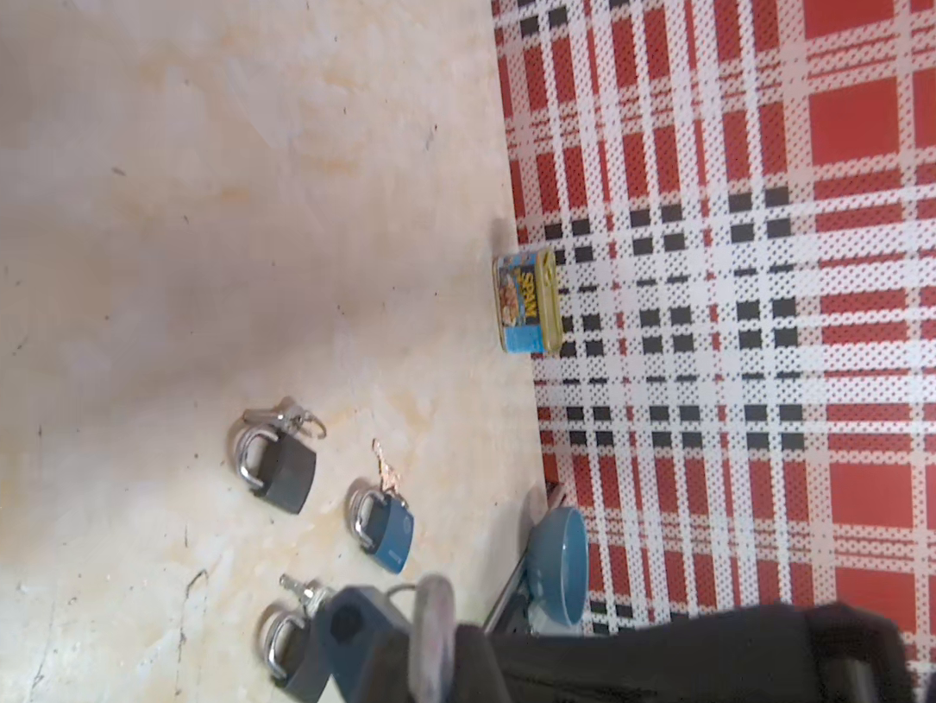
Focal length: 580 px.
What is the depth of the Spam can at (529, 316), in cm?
54.6
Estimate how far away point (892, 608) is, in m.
0.637
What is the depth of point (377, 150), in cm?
40.9
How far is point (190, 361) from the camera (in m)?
0.257
